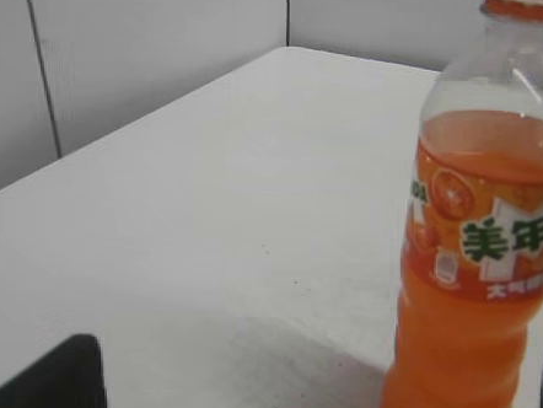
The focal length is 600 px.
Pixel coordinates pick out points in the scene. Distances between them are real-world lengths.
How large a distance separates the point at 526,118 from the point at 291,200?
32.8cm

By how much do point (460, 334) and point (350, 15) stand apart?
27.51 inches

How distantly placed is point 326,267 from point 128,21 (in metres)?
0.376

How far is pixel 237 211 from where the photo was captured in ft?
1.653

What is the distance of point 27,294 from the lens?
1.377 feet

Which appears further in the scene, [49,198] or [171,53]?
[171,53]

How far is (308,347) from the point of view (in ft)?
1.224

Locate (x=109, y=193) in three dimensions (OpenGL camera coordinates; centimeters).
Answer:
(-13.8, 0.9, -52.9)

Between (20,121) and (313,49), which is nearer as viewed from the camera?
(20,121)

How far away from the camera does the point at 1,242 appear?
1.543ft

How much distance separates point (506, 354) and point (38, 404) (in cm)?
20.5

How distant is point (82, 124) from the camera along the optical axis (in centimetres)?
64.2

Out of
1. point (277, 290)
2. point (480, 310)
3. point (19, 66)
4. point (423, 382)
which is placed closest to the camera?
point (480, 310)

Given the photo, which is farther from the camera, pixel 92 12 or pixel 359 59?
pixel 359 59

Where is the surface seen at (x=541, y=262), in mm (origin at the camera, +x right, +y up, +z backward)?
(99, -21, -217)

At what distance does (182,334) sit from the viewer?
38.5cm

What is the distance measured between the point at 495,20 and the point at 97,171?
1.397 feet

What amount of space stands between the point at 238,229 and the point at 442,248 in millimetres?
276

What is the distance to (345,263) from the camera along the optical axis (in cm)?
44.3

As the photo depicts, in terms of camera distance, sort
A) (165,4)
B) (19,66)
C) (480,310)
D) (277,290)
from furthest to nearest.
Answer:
(165,4) > (19,66) > (277,290) > (480,310)

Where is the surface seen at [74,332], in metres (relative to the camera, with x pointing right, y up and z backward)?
(-0.122, -0.080, -0.389)

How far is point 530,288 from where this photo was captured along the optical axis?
22.3 centimetres

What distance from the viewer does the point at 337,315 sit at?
39.7 cm
